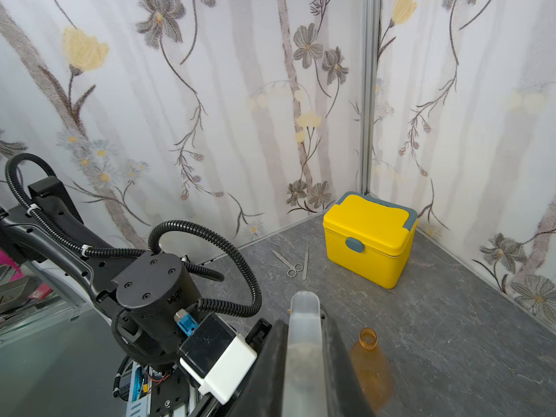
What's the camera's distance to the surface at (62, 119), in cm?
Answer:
57.3 cm
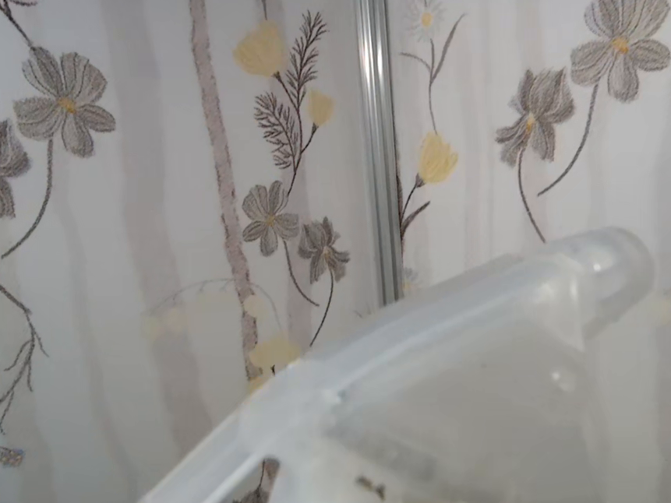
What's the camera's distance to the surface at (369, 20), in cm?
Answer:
83.9 cm
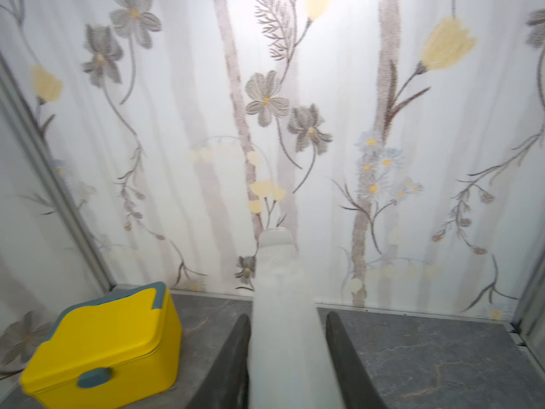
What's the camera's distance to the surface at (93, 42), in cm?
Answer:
49.1 cm
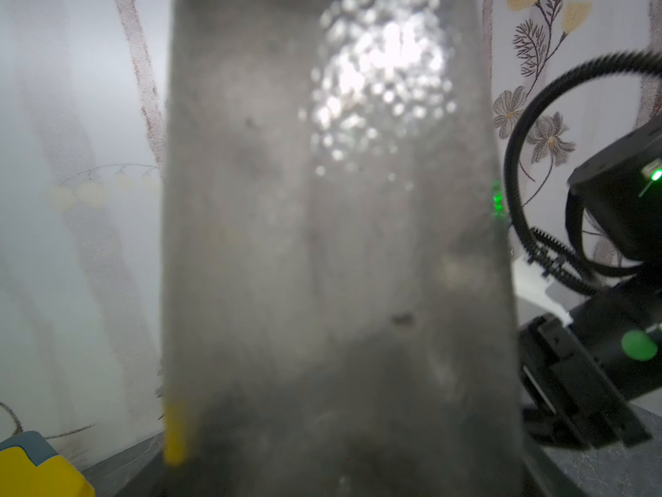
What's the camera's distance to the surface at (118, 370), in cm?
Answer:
51.3 cm
